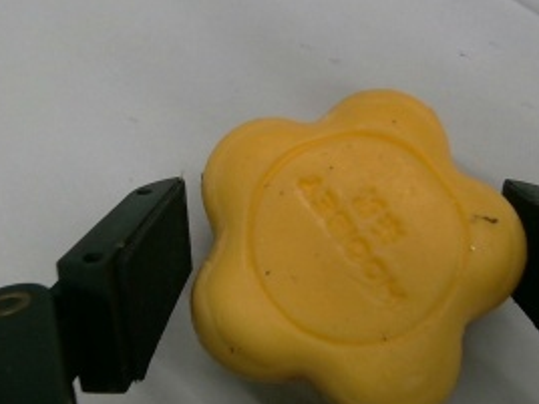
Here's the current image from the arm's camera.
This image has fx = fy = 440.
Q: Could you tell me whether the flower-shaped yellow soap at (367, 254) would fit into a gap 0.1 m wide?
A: Yes
